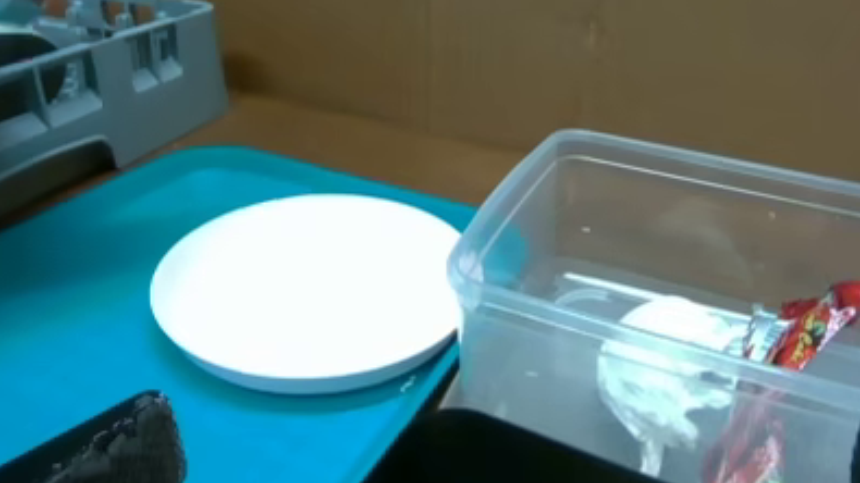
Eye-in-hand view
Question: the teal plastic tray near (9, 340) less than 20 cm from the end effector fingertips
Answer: No

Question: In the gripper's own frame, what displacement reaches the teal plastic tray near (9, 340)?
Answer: 27.0 cm left, then 16.4 cm down, then 22.8 cm forward

